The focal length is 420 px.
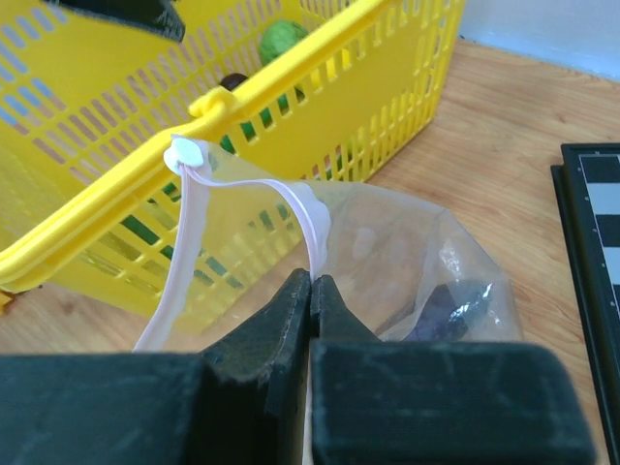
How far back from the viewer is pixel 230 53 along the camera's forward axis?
55.9cm

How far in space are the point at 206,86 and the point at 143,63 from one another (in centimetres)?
9.0

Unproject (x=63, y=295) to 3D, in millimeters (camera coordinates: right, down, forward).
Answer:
(-281, 72, 485)

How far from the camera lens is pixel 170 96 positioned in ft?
1.756

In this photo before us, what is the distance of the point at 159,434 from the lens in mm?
31

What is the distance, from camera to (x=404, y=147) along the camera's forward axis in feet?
1.647

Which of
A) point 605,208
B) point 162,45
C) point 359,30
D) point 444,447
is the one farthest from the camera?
point 162,45

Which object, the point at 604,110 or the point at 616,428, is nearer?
the point at 616,428

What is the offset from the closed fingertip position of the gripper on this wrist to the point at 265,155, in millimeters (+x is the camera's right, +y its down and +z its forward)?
(-32, -72, 151)

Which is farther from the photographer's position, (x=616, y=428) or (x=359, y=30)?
(x=616, y=428)

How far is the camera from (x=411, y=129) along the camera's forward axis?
472 mm

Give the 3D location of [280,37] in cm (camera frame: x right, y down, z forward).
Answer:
(-3.8, -25.5, 54.1)

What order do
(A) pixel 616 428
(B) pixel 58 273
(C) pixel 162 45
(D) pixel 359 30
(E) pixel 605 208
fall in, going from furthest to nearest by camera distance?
1. (C) pixel 162 45
2. (E) pixel 605 208
3. (A) pixel 616 428
4. (D) pixel 359 30
5. (B) pixel 58 273

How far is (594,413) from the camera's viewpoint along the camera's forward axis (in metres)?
0.327

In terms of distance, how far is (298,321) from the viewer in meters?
0.100

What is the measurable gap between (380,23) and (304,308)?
10.16 inches

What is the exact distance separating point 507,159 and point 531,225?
0.293 ft

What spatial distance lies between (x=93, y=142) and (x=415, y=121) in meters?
0.375

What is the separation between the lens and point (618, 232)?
0.361 meters

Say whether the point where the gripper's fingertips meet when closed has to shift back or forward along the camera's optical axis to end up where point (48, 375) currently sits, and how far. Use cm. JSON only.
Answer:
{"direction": "back", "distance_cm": 11.6}

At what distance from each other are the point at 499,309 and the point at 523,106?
0.928ft

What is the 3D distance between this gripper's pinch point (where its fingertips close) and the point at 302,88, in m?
0.175

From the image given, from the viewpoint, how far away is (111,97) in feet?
1.594

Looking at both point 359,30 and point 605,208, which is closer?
point 359,30

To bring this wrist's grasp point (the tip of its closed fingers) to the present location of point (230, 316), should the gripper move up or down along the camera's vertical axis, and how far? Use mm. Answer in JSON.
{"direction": "down", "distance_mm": 66}

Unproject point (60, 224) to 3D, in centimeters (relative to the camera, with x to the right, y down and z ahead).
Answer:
(-12.2, -0.4, 20.8)

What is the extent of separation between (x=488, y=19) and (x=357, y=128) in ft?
1.123
